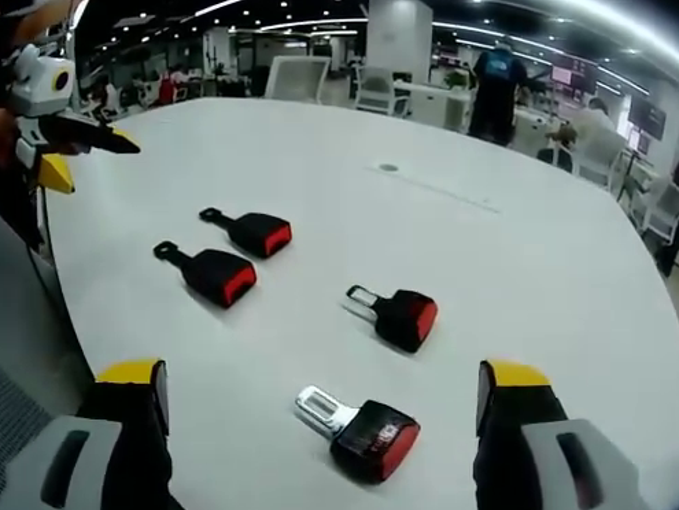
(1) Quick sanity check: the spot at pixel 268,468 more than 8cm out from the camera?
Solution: Yes.
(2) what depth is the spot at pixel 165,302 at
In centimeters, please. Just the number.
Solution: 27.0
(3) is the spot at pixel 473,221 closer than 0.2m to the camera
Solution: No.
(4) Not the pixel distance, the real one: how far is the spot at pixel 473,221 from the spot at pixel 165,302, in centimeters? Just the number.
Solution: 45.7
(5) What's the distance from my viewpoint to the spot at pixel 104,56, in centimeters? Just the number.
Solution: 370.8
